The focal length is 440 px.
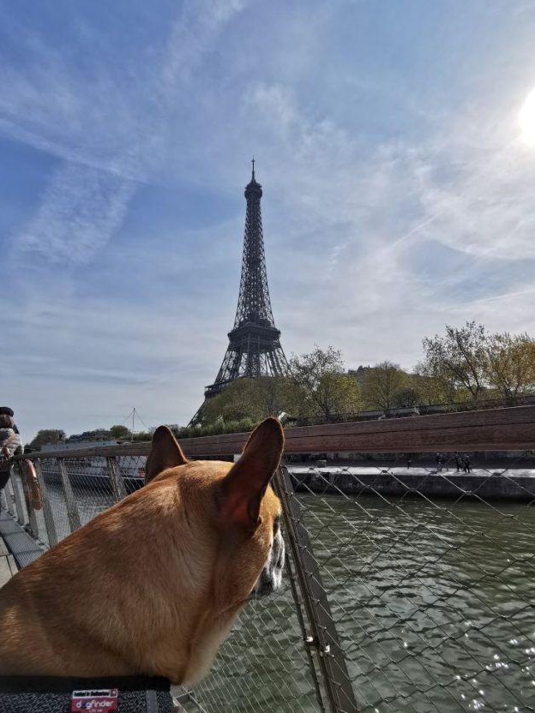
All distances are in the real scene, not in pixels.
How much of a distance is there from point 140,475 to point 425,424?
282 centimetres

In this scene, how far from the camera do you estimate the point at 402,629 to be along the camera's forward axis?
7.15 m

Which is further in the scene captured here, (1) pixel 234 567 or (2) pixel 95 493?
(2) pixel 95 493

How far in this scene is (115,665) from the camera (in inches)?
47.1

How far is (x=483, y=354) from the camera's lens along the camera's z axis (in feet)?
134

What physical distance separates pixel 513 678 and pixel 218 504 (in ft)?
22.8

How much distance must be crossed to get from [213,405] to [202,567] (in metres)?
62.3

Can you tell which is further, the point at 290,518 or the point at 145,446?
the point at 145,446

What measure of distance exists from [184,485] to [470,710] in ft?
18.9

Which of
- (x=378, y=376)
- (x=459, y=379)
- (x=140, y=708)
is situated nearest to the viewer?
(x=140, y=708)

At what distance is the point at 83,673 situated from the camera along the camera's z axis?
1158 mm

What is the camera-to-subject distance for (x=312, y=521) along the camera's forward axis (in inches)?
578

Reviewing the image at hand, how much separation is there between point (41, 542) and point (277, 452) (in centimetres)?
611

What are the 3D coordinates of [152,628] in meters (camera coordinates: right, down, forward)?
(-0.33, 0.77, 1.26)

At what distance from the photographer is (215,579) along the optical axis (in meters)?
1.39

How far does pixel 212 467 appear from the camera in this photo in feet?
5.44

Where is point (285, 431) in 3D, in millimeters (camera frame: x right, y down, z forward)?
(97, 391, 2282)

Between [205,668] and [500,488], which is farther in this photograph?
[500,488]

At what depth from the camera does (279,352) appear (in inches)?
2571

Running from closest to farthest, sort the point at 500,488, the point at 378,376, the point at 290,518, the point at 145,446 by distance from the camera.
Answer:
the point at 290,518
the point at 145,446
the point at 500,488
the point at 378,376

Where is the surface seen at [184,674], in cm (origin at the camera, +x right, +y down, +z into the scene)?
(-25, 97, 134)

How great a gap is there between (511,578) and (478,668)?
3866 mm

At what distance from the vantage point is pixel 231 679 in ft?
17.6
